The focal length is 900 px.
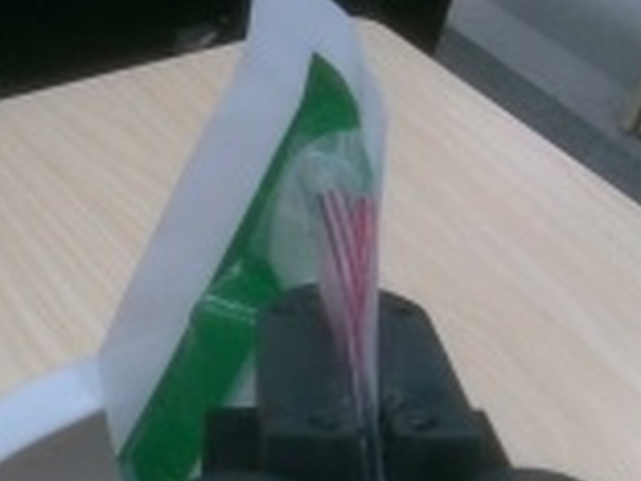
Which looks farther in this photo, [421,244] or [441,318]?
[421,244]

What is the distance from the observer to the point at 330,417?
8.1 centimetres

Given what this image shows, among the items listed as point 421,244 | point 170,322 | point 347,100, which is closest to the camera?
point 347,100

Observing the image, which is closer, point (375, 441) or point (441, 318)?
point (375, 441)

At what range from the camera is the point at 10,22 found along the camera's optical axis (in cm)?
77.4

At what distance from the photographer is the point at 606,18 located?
2.40 meters

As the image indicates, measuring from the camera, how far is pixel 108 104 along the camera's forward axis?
51.9 cm

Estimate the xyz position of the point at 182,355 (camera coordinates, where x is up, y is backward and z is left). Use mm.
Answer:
(-18, -134, 21)

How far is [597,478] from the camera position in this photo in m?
0.37

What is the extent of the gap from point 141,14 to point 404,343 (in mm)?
858

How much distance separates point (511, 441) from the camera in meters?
0.38

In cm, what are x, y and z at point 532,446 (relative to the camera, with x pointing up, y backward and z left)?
(-8.7, -38.0, -8.9)

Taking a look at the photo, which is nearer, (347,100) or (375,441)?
(375,441)

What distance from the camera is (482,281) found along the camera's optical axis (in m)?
0.46

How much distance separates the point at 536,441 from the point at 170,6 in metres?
0.69

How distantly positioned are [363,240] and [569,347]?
13.84 inches

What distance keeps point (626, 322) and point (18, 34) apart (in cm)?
58.2

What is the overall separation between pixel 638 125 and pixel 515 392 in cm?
167.6

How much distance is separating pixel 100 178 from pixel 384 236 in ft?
0.50

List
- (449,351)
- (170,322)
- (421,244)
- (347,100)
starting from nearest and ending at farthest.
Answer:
(347,100), (170,322), (449,351), (421,244)

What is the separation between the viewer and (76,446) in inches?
5.40

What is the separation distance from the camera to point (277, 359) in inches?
3.62

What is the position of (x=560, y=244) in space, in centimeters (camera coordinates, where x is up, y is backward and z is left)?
(-0.3, -49.0, -12.7)
